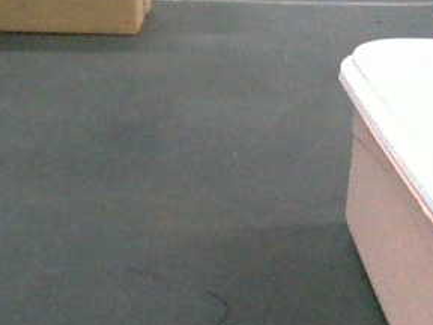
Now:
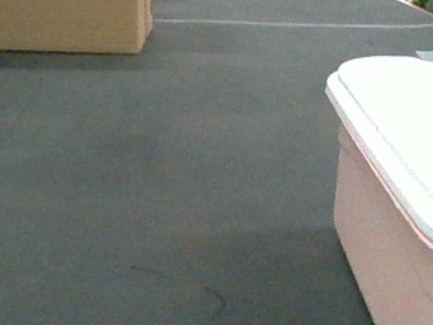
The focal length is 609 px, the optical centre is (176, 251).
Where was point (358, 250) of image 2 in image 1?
[374, 251]
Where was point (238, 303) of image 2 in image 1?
[243, 309]
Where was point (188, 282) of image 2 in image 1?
[189, 285]
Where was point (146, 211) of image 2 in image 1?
[144, 205]
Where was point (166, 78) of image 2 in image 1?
[165, 61]
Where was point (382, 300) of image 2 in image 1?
[402, 309]
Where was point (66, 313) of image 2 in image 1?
[58, 321]
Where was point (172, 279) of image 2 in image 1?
[172, 281]
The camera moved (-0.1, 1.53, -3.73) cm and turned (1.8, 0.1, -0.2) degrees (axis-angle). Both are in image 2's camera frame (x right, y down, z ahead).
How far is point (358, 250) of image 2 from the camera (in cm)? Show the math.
Match in image 1: (374, 251)
Lens distortion: small
With the camera's turn undone = (374, 251) rotated by (-1.8, -0.1, 0.2) degrees = (373, 271)
Parallax in y = 271 − 250 = 21 px
Pixels from centre = 271 − 251 = 20 px
Depth = (focal length × move down − pixels from centre × move ahead) / parallax = (609 × 1.53 − 20 × (-3.73)) / 21 = (931.77 − (-74.6)) / 21 = 1006.37 / 21 = 47.9 cm
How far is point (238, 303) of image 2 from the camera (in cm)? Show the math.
Match in image 1: (243, 309)
Lens distortion: small
With the camera's turn undone = (243, 309) rotated by (-1.8, -0.1, 0.2) degrees = (242, 329)
Parallax in y = 329 − 303 = 26 px
Pixels from centre = 329 − 251 = 78 px
Depth = (focal length × move down − pixels from centre × move ahead) / parallax = (609 × 1.53 − 78 × (-3.73)) / 26 = (931.77 − (-290.94)) / 26 = 1222.71 / 26 = 47.0 cm
